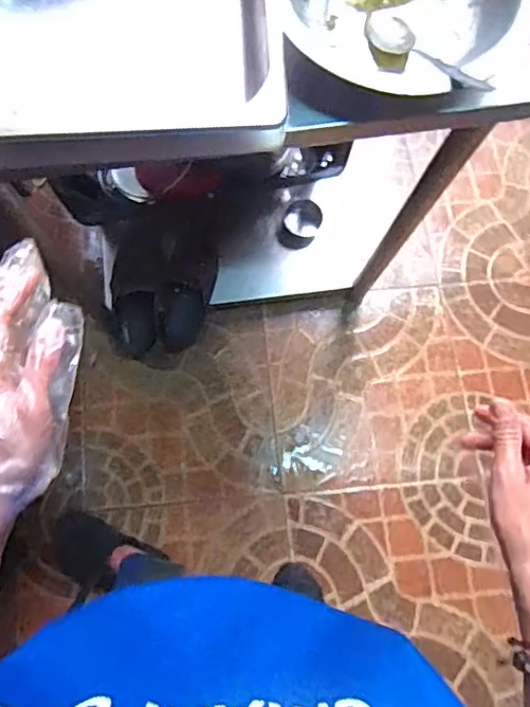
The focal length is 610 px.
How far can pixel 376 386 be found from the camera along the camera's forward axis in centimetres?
132.5

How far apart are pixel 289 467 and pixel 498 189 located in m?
0.773

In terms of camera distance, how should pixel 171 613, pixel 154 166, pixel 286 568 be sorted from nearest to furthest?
pixel 171 613
pixel 154 166
pixel 286 568

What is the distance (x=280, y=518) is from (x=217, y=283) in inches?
18.42

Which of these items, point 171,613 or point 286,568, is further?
point 286,568

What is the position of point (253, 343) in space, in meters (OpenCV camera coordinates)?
(-0.027, -0.026, 1.323)

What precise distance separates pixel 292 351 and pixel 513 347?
45.5 cm

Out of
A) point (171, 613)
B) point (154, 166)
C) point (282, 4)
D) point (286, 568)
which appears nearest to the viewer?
point (171, 613)

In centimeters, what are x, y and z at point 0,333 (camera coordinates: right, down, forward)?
(-16.6, -1.2, 37.7)

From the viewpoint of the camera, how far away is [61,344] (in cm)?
38.0

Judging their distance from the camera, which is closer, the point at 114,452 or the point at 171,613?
the point at 171,613

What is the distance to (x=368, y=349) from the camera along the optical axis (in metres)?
1.340

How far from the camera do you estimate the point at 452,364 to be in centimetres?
134.5

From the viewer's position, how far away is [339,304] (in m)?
1.354

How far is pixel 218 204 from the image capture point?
116.8 cm

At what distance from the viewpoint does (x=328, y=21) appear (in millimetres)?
561

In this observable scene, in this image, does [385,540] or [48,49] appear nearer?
[48,49]

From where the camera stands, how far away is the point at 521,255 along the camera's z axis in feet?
4.543

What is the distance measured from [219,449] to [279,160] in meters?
0.596

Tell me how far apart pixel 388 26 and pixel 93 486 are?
3.362 feet

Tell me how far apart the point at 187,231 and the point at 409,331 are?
51.9 centimetres

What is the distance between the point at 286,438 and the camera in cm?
129.9

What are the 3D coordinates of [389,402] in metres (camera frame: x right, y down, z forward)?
(0.250, 0.091, 1.320)
